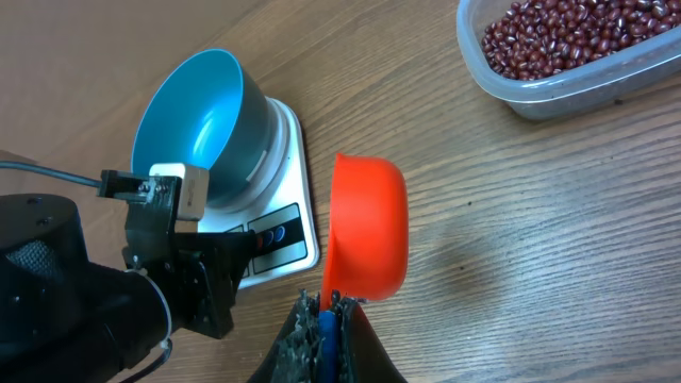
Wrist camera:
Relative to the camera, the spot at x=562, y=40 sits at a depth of 9.1in.
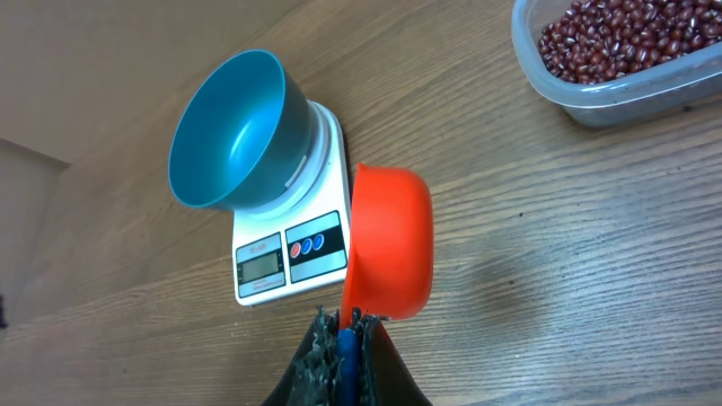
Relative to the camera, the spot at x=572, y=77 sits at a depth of 9.8in.
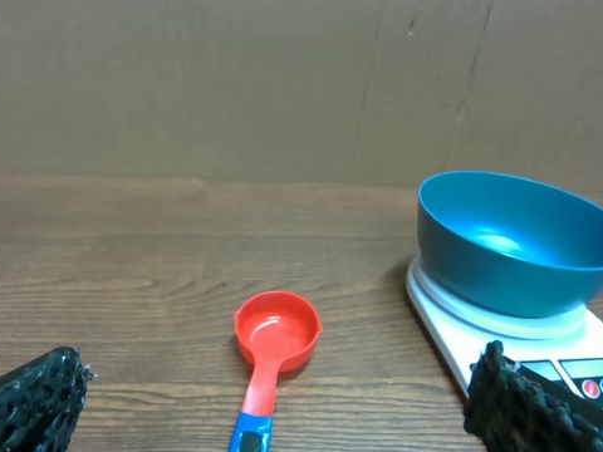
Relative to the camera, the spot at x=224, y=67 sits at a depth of 21.2in.
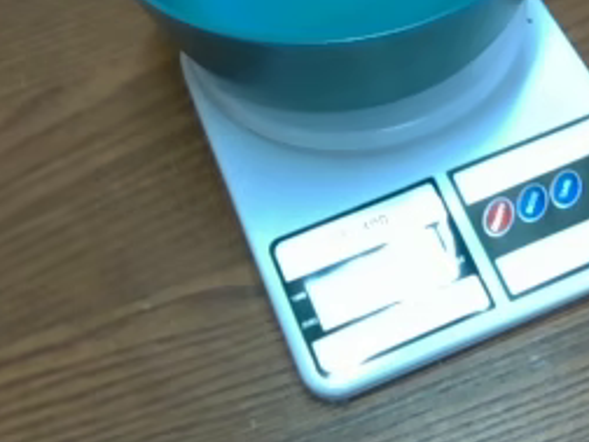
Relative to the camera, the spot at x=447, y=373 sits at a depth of 10.8in.
